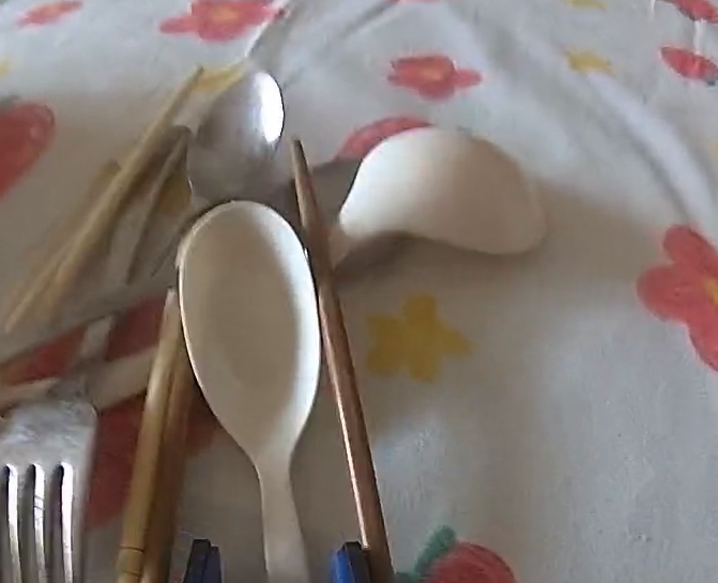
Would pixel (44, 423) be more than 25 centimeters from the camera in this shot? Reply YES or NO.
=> NO
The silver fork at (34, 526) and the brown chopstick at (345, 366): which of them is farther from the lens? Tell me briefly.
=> It's the brown chopstick.
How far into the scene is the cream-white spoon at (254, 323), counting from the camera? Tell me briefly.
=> About 15.3 centimeters from the camera.
